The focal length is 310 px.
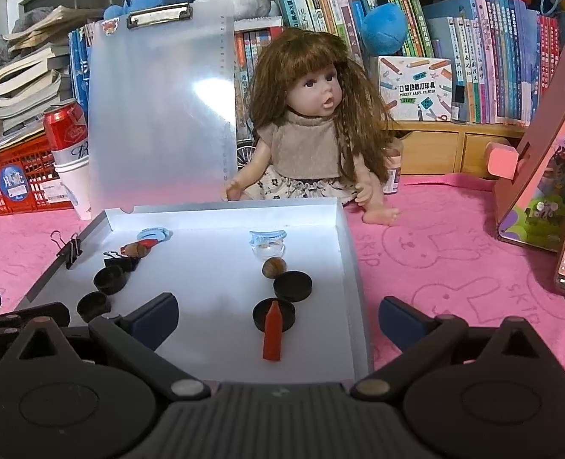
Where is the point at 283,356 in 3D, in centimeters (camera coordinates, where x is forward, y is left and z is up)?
(21.6, -0.1, -9.1)

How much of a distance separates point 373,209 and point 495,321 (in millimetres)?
190

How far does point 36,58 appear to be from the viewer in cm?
33.7

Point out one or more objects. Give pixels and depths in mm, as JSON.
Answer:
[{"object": "red crayon-like stick", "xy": [272, 334], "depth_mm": 219}]

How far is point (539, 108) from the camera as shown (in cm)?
27.9

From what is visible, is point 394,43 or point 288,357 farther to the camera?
point 394,43

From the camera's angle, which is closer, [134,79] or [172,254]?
[172,254]

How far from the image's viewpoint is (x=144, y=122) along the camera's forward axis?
39.5cm

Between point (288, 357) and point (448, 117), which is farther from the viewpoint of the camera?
point (448, 117)

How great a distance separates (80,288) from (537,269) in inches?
19.11

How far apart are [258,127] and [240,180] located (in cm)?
7.1

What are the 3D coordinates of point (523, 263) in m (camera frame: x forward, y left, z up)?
(0.271, -0.262, -0.039)

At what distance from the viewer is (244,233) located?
35.3 cm

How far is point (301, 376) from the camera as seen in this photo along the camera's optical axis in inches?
7.91

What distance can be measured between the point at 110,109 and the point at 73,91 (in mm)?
108

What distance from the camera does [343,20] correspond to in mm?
407

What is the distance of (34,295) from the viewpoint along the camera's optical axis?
0.24m

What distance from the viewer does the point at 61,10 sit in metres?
0.30
